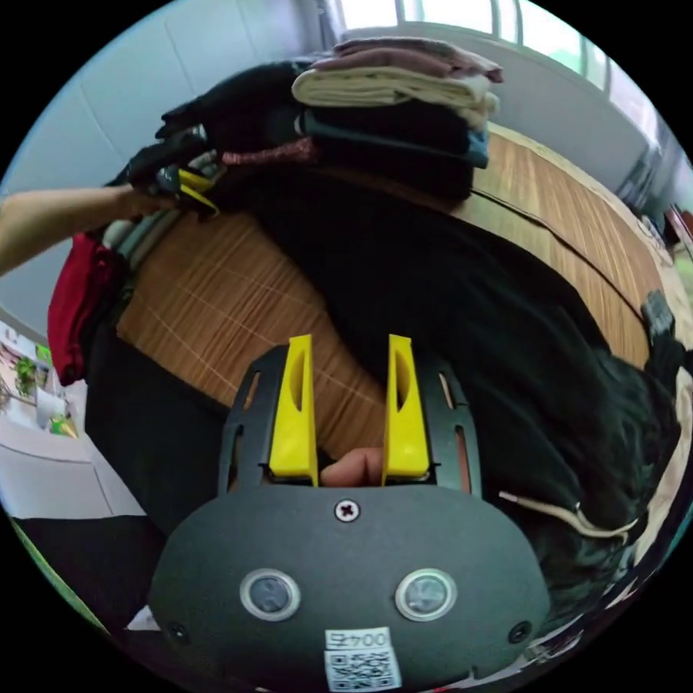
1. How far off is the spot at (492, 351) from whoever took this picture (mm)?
Maybe 200 millimeters.
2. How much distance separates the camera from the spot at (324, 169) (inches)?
It's about 14.3 inches away.
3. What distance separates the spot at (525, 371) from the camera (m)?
The camera is 0.185 meters from the spot at (525, 371).
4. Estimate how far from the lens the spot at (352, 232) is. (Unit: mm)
It's about 279 millimeters away.
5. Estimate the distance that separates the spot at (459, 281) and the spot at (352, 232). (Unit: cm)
Approximately 16.0 centimeters.
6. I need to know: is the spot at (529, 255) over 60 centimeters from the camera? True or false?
False.
